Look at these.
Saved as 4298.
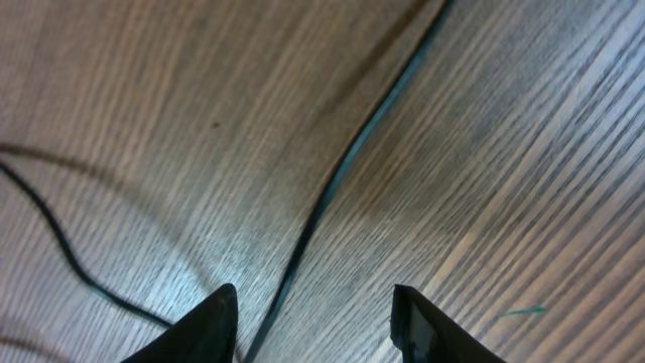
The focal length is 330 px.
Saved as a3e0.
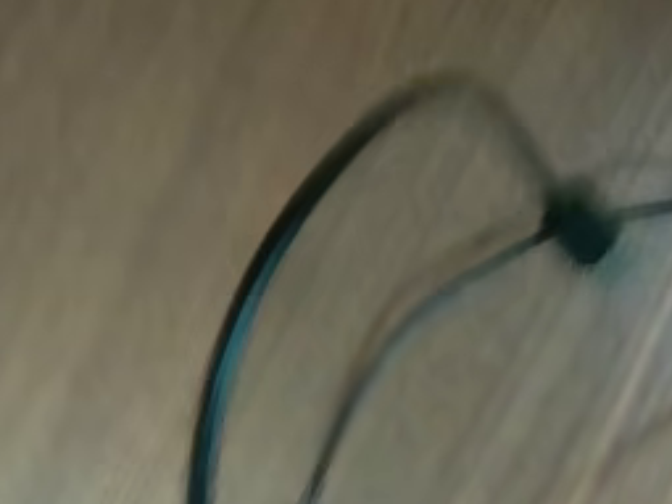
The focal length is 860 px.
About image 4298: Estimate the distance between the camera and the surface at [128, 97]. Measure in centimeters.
Around 12.3 cm
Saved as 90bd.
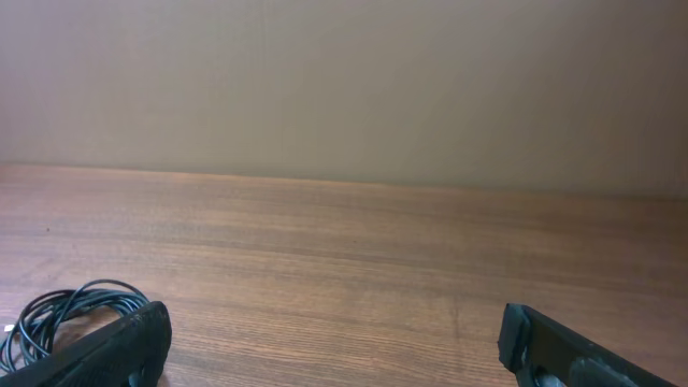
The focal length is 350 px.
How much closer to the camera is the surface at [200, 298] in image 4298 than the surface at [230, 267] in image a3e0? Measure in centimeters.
16.8 cm
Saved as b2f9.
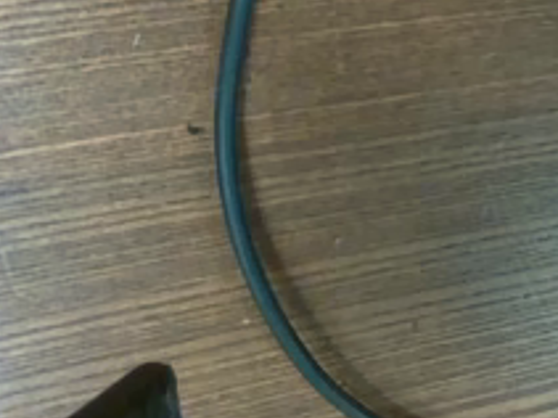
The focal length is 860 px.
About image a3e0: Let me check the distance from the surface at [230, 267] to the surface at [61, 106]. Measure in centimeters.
Around 8.9 cm
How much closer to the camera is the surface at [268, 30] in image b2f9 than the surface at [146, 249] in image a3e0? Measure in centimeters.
14.9 cm
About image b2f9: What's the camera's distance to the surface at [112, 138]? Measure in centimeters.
Around 16.4 cm
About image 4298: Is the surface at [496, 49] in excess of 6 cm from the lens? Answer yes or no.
Yes
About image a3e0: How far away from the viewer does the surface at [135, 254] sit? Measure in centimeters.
Around 30.8 cm
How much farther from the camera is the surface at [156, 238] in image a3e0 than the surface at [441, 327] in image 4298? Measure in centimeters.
24.1 cm
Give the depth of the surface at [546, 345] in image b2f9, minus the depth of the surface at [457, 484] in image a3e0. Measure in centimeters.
-9.9 cm
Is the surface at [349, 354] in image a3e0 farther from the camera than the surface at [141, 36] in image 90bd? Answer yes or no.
No
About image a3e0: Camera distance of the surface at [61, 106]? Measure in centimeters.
Around 31.4 cm
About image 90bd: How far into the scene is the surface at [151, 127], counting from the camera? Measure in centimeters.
Around 65.7 cm
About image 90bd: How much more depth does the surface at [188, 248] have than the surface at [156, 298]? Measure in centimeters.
Around 8.2 cm
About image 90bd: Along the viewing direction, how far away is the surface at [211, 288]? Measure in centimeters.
Around 37.8 cm
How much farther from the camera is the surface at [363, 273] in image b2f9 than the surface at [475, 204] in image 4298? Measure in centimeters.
6.5 cm
